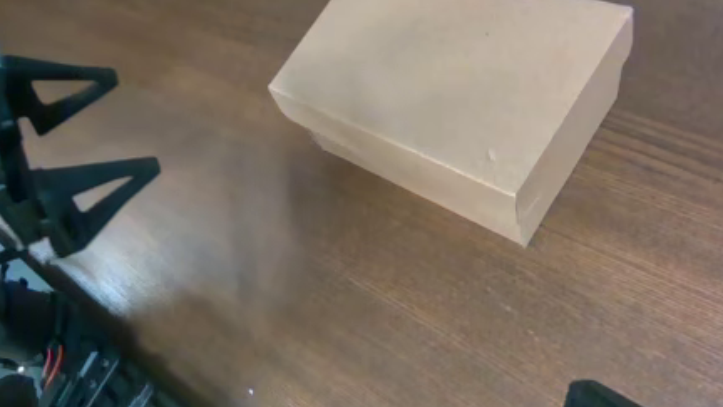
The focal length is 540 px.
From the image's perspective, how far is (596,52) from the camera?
12.84 inches

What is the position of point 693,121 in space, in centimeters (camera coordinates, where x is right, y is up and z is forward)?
(22.8, 5.7, 39.9)

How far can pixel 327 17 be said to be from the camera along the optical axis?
0.404 meters

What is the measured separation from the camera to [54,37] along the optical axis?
691 mm

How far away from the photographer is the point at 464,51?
13.95 inches

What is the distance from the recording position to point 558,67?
12.98 inches

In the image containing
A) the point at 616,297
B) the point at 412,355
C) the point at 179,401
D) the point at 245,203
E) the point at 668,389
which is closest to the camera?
the point at 668,389

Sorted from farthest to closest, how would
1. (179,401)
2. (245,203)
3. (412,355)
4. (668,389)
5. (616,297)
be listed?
(245,203) > (179,401) > (412,355) > (616,297) > (668,389)

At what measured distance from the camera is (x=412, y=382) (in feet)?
1.269

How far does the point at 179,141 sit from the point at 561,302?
383 millimetres

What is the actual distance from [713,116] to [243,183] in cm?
36.6

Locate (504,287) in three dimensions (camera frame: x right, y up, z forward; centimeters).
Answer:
(9.9, -5.9, 39.4)

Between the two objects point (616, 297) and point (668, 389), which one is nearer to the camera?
point (668, 389)

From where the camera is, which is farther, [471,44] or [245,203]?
[245,203]

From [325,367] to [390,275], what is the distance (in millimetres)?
85

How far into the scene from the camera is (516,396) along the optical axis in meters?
0.365

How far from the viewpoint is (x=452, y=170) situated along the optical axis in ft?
1.076

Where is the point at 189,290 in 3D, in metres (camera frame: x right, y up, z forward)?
(-0.154, -0.078, 0.472)

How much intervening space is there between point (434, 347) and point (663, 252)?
161 mm

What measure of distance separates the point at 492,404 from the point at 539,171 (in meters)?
0.156

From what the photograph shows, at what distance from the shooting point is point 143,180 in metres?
0.351

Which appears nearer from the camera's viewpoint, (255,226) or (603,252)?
(603,252)

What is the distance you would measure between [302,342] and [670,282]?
10.03 inches
